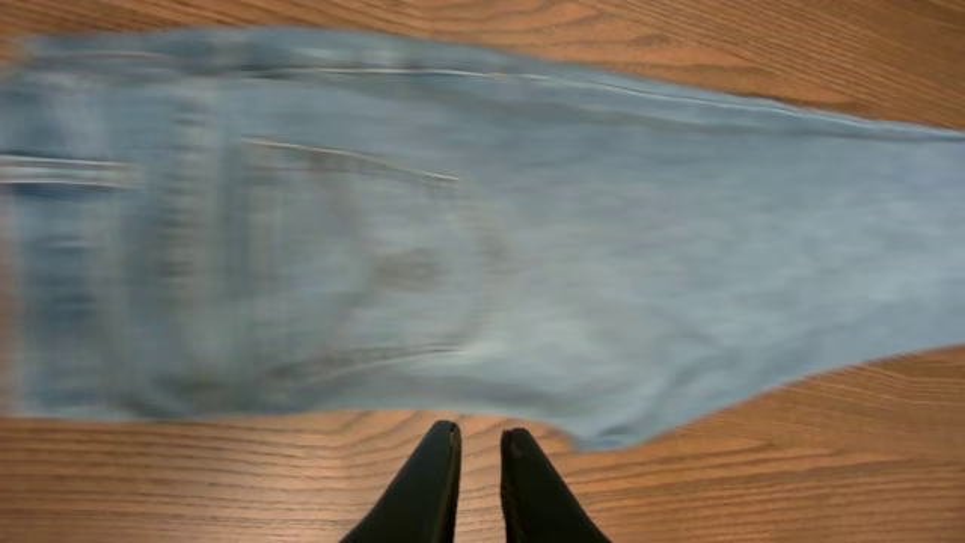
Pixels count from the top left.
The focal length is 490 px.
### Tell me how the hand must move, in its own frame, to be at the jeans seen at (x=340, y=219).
Left: 0.088 metres, then down: 0.030 metres, then forward: 0.213 metres

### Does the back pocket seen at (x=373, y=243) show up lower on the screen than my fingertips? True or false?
False

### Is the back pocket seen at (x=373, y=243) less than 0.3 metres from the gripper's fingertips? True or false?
True

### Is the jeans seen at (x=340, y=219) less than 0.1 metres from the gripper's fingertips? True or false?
False

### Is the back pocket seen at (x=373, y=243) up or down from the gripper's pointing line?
Down

